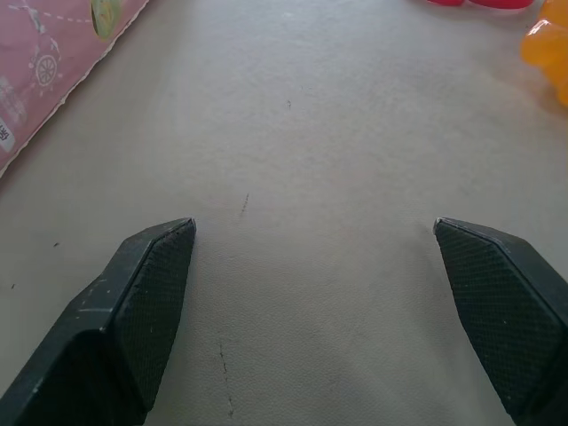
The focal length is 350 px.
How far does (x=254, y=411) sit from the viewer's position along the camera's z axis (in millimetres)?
79

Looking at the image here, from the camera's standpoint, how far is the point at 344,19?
0.180 meters

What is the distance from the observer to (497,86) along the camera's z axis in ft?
0.492

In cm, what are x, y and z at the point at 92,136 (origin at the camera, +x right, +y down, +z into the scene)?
(-6.8, -2.7, 12.3)

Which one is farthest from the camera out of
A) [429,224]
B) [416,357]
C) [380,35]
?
[380,35]

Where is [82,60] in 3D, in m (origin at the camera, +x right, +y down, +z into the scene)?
(-0.076, -0.057, 0.131)

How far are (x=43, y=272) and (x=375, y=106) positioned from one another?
0.409ft

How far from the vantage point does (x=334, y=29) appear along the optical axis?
174mm

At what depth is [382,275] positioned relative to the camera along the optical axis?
3.80 inches

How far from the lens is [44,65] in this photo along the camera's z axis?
112mm

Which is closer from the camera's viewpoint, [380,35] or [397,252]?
[397,252]

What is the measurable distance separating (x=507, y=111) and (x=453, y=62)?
3.7cm

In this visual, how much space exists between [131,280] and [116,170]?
62 mm

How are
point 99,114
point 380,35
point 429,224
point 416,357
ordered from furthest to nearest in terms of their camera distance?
point 380,35 → point 99,114 → point 429,224 → point 416,357

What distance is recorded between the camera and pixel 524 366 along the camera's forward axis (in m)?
0.062

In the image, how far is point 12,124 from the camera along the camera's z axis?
0.102 meters

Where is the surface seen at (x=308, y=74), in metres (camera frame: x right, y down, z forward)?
(0.010, -0.060, 0.150)

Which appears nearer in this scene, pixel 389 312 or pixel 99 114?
pixel 389 312

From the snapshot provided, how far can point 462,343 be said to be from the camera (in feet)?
0.288

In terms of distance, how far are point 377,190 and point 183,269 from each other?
0.064 meters

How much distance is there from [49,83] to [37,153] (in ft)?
0.077

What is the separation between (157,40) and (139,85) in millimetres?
36

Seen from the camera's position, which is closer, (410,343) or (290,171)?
(410,343)
